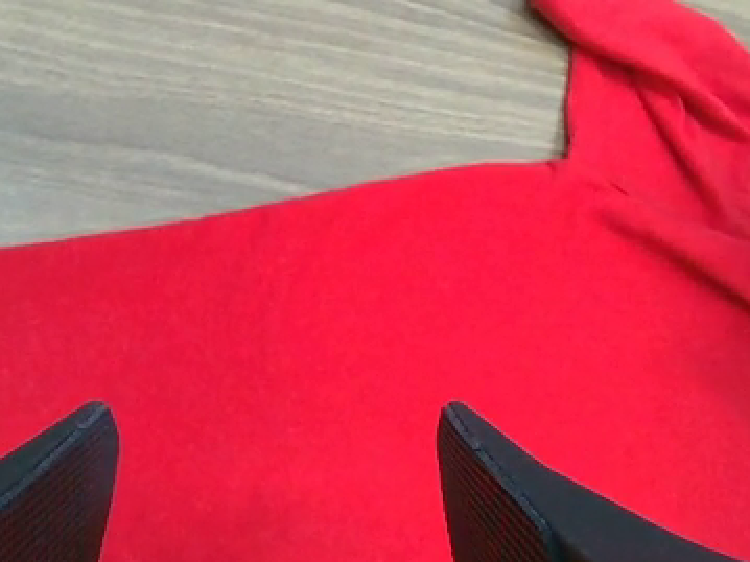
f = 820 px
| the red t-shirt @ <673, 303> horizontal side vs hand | right |
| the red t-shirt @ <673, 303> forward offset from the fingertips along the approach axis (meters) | 0.170 |
